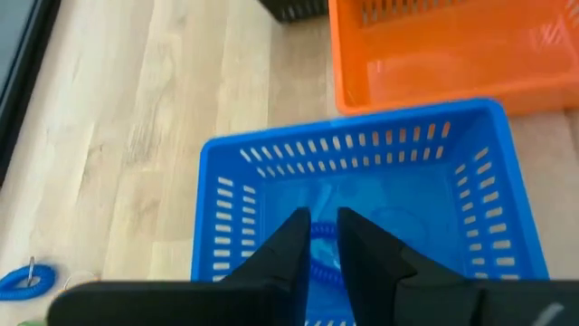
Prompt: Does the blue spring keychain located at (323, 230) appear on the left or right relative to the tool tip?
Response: right

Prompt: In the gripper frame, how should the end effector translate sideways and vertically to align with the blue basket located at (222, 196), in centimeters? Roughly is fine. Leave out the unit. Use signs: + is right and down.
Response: (-5, 2)

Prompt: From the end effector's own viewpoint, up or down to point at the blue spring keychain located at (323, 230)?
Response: down

